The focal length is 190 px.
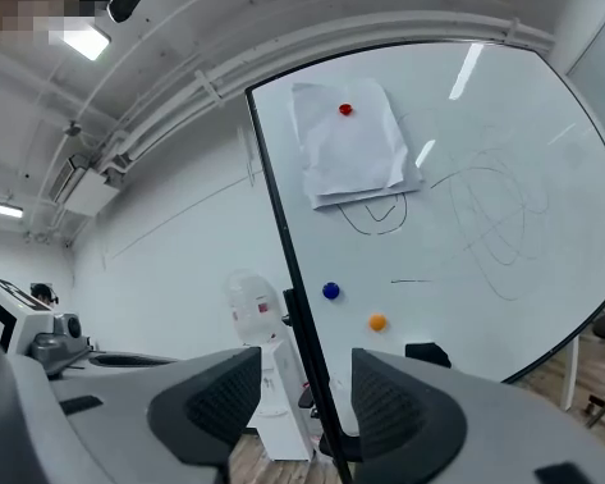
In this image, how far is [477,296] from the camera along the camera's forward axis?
0.269 meters

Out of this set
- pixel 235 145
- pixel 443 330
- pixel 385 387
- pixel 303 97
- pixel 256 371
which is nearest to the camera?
pixel 385 387

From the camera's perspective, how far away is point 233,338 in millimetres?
1358

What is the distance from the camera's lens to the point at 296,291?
0.351m

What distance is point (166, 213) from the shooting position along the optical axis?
5.864ft

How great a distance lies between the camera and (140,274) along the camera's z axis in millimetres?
1767

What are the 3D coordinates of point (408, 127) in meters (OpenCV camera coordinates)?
(0.226, -0.247, 0.352)

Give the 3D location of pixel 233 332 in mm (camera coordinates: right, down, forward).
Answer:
(-543, 703, 1364)

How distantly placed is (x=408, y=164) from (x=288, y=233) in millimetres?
270

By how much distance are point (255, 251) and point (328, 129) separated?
1.175m

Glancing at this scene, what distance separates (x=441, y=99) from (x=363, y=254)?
1.403 ft

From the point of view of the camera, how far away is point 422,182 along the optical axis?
32.9 centimetres

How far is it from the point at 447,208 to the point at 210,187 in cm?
182.9

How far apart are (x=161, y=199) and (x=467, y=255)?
8.169 ft

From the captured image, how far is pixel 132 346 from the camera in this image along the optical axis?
1.660 metres

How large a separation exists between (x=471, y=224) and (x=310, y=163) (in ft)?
1.103

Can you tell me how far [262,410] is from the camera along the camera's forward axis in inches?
38.97

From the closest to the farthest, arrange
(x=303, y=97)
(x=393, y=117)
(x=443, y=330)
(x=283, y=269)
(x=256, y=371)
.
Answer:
(x=256, y=371) < (x=443, y=330) < (x=393, y=117) < (x=303, y=97) < (x=283, y=269)

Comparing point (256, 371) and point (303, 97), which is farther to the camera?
point (303, 97)

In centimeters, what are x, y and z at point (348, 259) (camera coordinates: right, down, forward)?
(8.3, 3.1, 34.0)

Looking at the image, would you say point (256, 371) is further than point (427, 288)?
No

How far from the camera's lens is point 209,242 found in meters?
1.570

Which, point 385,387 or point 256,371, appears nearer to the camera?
point 385,387
